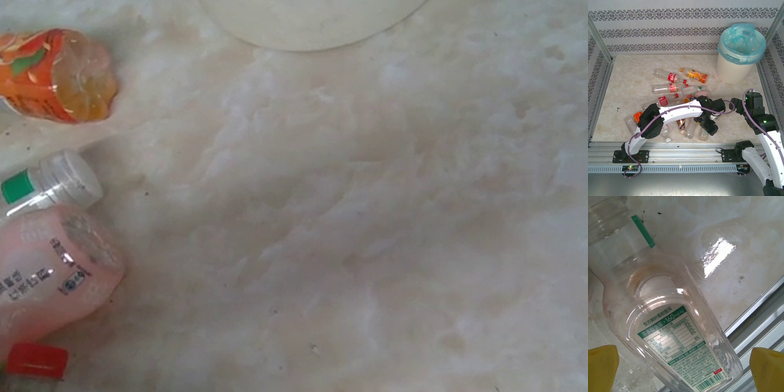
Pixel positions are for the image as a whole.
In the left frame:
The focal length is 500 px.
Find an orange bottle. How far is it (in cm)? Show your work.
Position in the image: (19, 72)
Edge pixels: (29, 117), (31, 34)
Size in the image = sqrt((31 - 29)^2 + (117 - 34)^2) = 83 px
True size: about 5.6 cm
Distance = focal length * true size / size in the image = 500 * 5.6 / 83 = 33.7 cm
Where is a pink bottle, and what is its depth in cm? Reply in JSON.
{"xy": [32, 276], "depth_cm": 27.5}
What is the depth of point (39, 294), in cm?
27.9
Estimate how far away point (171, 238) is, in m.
0.337
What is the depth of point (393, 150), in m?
0.329
